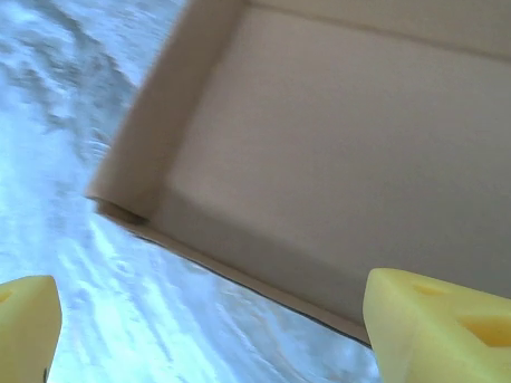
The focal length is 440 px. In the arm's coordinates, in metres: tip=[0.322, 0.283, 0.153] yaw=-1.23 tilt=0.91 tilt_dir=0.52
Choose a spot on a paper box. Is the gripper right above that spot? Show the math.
Paper box: pixel (350, 139)
Going straight down, the gripper lands at: (273, 318)
Error right in the picture ≈ 0.049 m
Error up in the picture ≈ 0.089 m
Picture right, in the arm's axes = (cos(yaw), sin(yaw)) = (cos(-1.23), sin(-1.23)) = (0.334, -0.942)
Picture up, in the arm's axes = (-sin(yaw), cos(yaw)) = (0.942, 0.334)
Move = error right × picture right + error up × picture up = 0.049 × (0.334, -0.942) + 0.089 × (0.942, 0.334) = (0.100, -0.016) m
New position = tip + move = (0.322, 0.283) + (0.100, -0.016) = (0.422, 0.267) m
Length of the move = √(0.100² + (-0.016)²) = 0.101 m
Lined up (within 0.02 m)? 0.101 ≥ 0.02, so no
